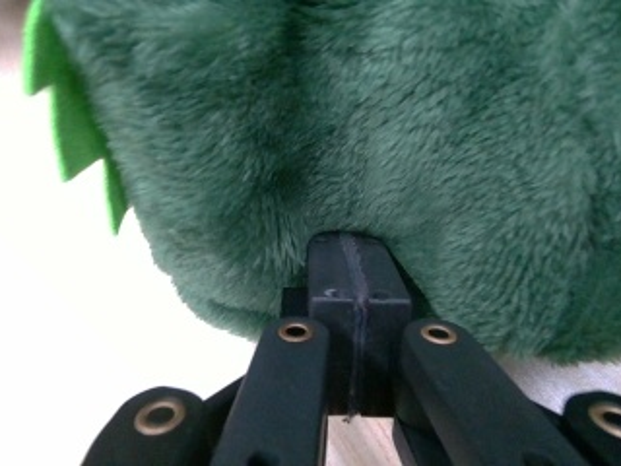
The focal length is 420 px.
Q: Check whether the surface at (130, 249) lies at a greater depth than the fur seen at (392, 125). (Y/N)
A: Y
Q: I need to know: is the surface at (195, 268) over 7 cm from the camera? (Y/N)
A: Y
Q: How far does the surface at (6, 212) lie from the point of view of this shot?
A: approx. 15.0 cm
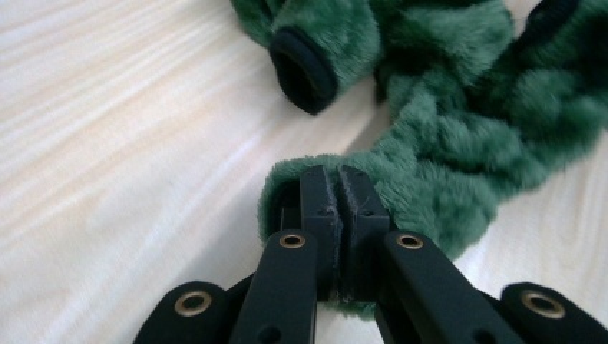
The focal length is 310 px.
Q: Check whether the dark-lined cuff seen at (304, 68) lies at a greater depth than the surface at (111, 307). (Y/N)
A: Y
Q: I need to know: is the surface at (144, 144) over 6 cm from the camera? (Y/N)
A: Y
Q: How far does the surface at (53, 211) lie from the point of view of this shot?
A: approx. 12.3 cm
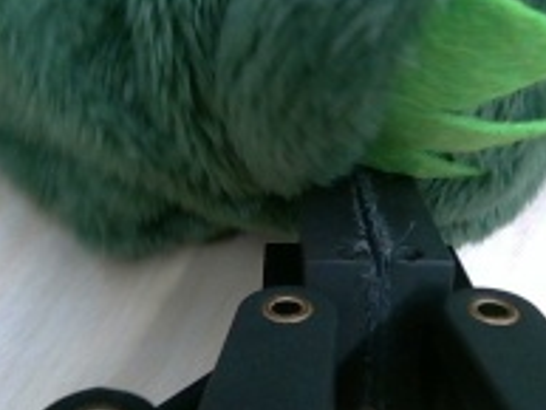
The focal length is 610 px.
Q: Check whether the surface at (69, 332) lies at a greater depth than the fur seen at (264, 4). (Y/N)
A: Y
Q: I need to know: is the surface at (1, 241) over 7.7 cm from the camera? (Y/N)
A: Y
Q: How far does the surface at (125, 182) lie from the point of view of this shot?
A: approx. 10.8 cm
